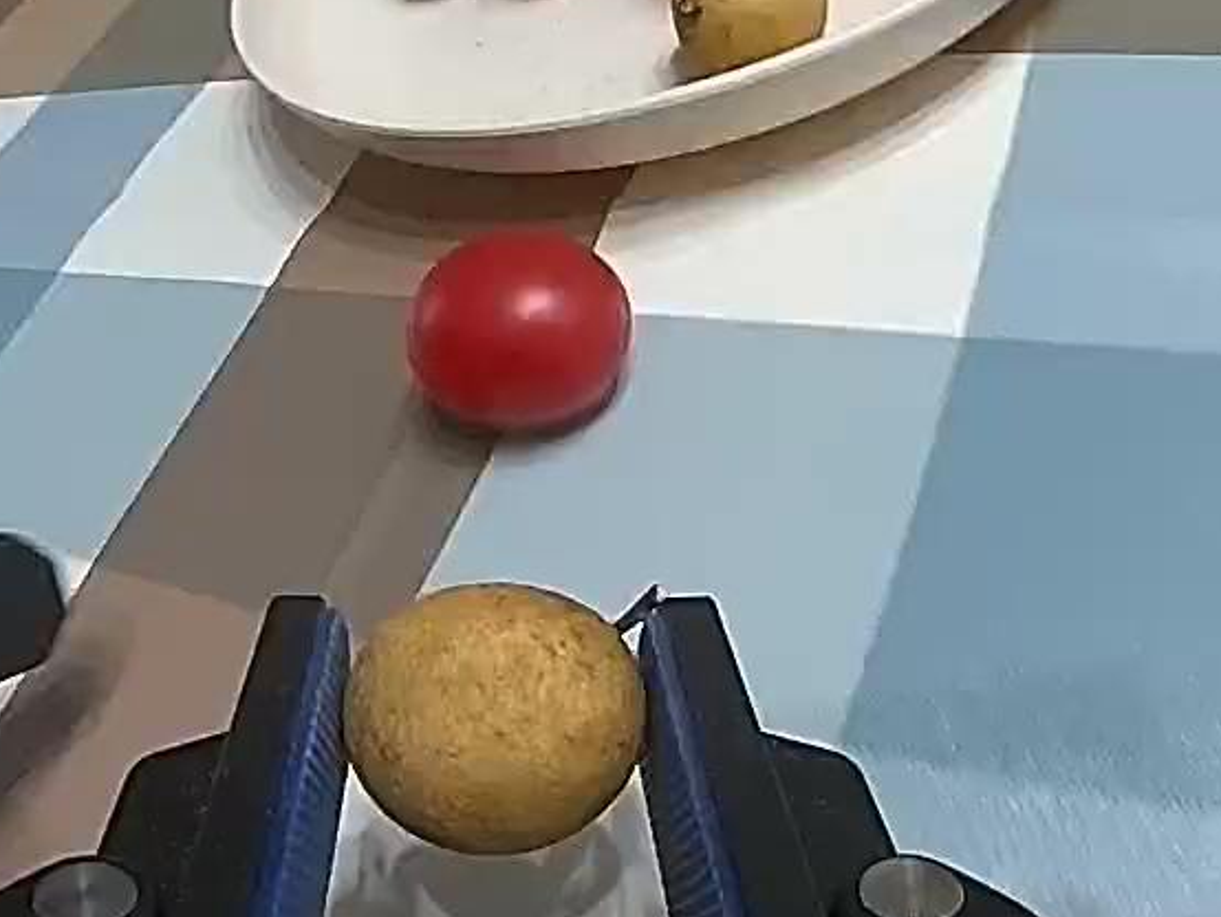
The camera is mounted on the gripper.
Adding atmospheric haze in post, where far objects fade toward gray, which of the tomato at 514,322 or the speckled tan fruit at 490,699 would fade more toward gray? the tomato
With only the camera's flash lighting them and equally reflective surfaces, which should I tell someone will look dimmer, the tomato at 514,322 or the speckled tan fruit at 490,699? the tomato
